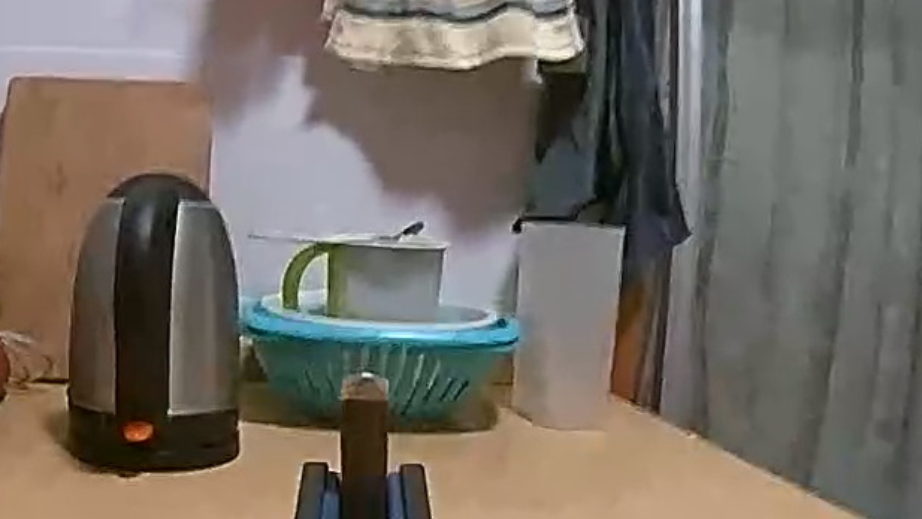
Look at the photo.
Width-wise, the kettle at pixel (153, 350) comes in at 5.3 inches.
